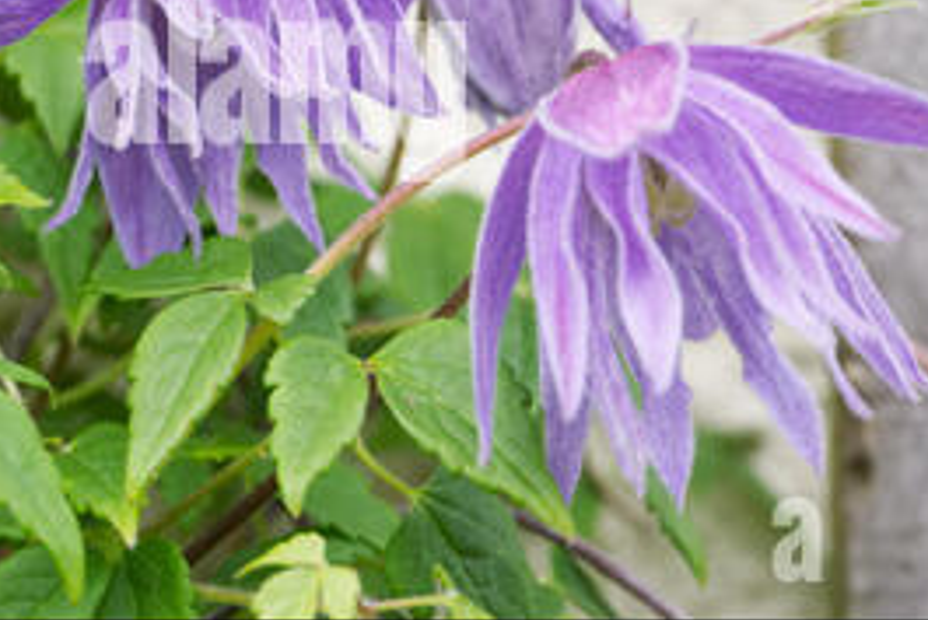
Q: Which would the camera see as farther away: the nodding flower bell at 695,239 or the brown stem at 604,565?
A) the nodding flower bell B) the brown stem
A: B
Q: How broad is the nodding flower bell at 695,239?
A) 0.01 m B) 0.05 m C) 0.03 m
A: B
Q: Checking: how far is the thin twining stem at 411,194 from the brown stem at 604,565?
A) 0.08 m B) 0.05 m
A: A
